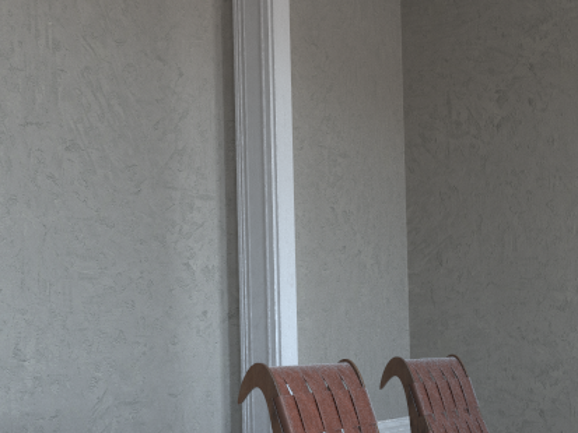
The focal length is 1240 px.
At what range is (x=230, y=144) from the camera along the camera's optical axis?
20.5 feet

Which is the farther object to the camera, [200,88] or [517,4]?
[517,4]

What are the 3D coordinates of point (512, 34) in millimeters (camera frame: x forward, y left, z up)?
(8073, -1457, 1188)

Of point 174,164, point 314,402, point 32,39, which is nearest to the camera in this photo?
point 314,402

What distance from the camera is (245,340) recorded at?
239 inches

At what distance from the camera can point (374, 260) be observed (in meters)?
7.80

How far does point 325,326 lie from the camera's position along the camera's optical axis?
7.11m

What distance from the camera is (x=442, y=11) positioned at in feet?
27.3

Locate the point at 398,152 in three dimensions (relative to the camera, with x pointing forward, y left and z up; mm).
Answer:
(8262, -727, 422)

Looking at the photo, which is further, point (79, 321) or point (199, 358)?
point (199, 358)

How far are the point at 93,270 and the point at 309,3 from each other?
264 centimetres

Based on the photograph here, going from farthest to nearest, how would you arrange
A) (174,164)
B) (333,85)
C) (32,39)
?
(333,85) > (174,164) > (32,39)

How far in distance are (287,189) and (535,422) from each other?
2.66 metres

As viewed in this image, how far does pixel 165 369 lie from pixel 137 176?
87 centimetres

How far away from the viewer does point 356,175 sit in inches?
301

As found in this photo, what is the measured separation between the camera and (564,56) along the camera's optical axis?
790 centimetres

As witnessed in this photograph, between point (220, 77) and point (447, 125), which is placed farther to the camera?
point (447, 125)

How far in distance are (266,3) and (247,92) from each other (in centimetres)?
44

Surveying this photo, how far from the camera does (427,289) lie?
8192 millimetres

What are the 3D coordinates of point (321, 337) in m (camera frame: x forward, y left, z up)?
(7.05, -0.18, -0.69)

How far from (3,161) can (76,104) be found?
1.74 feet

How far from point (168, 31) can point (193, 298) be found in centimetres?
124

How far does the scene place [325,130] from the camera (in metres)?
7.29
